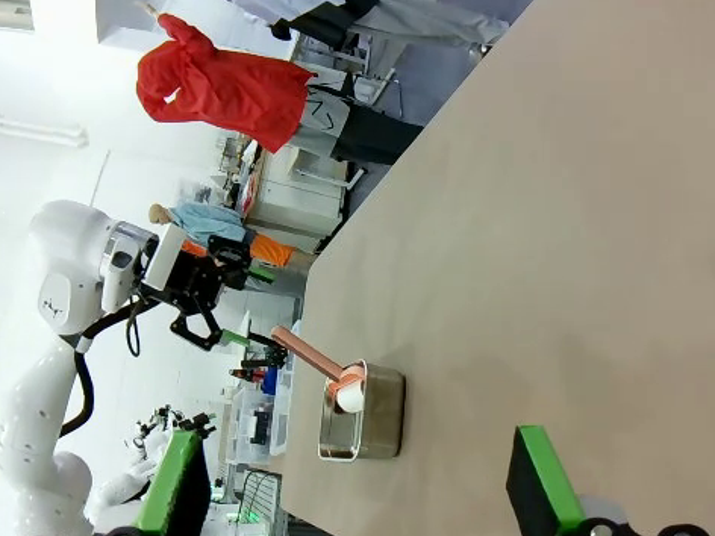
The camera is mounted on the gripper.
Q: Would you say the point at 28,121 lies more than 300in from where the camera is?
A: No
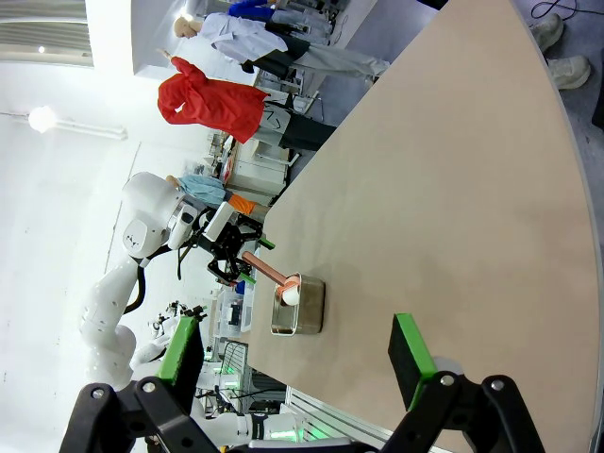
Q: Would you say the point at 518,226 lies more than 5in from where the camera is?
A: Yes
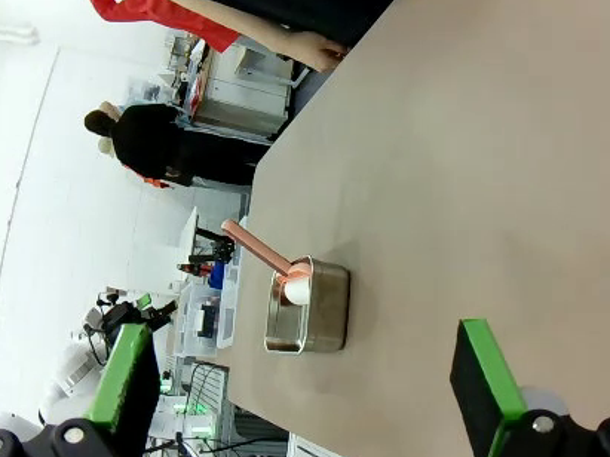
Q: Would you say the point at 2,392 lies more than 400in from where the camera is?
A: No
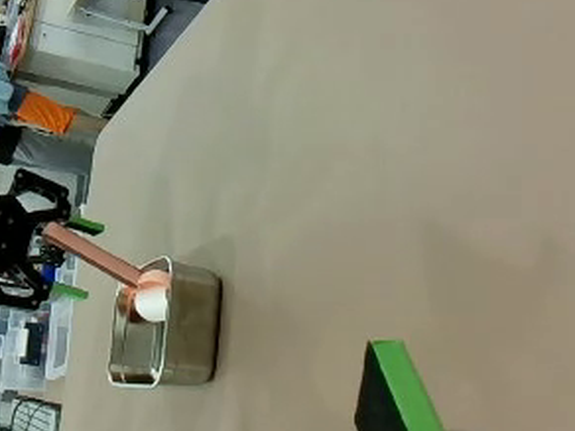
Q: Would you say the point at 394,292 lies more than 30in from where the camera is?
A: No
